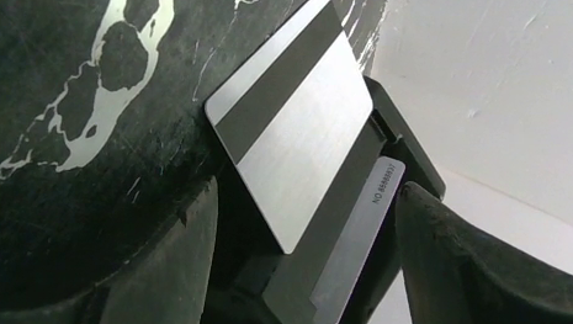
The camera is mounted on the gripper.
Q1. Which is nearer in depth, the spot at pixel (497, 88) or the spot at pixel (280, 322)?
A1. spot at pixel (280, 322)

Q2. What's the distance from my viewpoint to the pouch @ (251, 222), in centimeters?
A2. pouch not found

Q3. distance camera the grey card @ (286, 126)
(Unit: centimeters)
A3. 16.4

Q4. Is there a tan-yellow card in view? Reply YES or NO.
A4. NO

